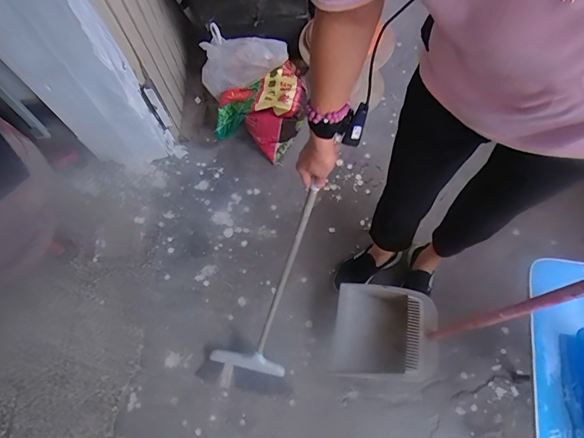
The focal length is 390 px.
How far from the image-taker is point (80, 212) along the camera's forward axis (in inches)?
52.74

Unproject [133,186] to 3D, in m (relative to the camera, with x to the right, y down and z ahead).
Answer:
(-0.610, -0.127, 1.520)

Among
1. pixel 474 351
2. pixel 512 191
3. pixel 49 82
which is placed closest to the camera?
pixel 512 191

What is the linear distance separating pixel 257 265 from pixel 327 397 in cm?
47.4

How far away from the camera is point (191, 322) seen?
127.0cm

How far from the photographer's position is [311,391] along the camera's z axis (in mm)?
1186

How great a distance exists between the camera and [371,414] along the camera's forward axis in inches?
45.38

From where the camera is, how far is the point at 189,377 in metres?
1.21

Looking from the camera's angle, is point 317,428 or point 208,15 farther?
point 208,15

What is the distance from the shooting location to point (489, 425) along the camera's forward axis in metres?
1.11

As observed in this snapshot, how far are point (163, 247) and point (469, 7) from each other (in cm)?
124.8

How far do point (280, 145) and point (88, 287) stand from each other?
836mm

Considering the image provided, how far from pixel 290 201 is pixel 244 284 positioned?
0.34 meters

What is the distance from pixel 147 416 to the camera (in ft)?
3.83

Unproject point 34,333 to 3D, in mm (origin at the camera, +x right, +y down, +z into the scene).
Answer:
(-832, 370, 1274)

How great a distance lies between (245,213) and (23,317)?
79.5 cm

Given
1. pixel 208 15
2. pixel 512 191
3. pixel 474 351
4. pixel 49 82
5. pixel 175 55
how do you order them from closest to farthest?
pixel 512 191 → pixel 49 82 → pixel 474 351 → pixel 208 15 → pixel 175 55

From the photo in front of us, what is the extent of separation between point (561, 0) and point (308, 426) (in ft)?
3.85

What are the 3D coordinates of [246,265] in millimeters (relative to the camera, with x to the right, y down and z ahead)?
(-158, 160, 1366)

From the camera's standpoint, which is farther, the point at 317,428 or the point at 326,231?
the point at 326,231

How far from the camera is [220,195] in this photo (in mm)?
1463

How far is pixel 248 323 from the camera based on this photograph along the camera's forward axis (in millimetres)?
1268

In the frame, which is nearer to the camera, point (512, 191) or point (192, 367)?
point (512, 191)
